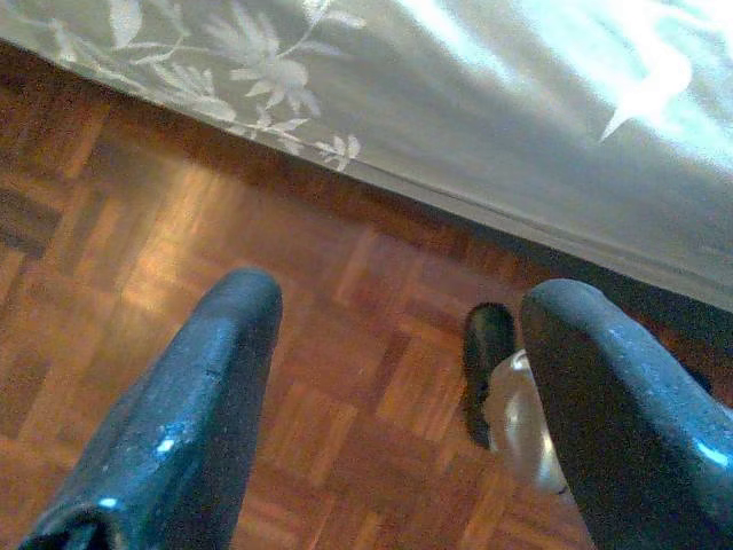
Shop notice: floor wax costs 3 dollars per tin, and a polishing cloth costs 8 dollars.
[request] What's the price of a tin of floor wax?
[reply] A tin of floor wax costs 3 dollars.
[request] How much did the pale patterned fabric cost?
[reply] I can't tell the fabric's price from the photo.
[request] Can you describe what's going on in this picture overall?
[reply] The view looks down between two dark, shiny gripper fingers at a reddish-brown parquet floor. Along the top hangs a pale, silvery fabric with a floral pattern on its left part. Near the right finger there is a dark elongated object next to a shiny, silvery rounded one.
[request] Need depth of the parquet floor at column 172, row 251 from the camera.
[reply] About 66.4 cm from the camera.
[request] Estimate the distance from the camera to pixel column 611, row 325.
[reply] Maybe 7.5 cm.
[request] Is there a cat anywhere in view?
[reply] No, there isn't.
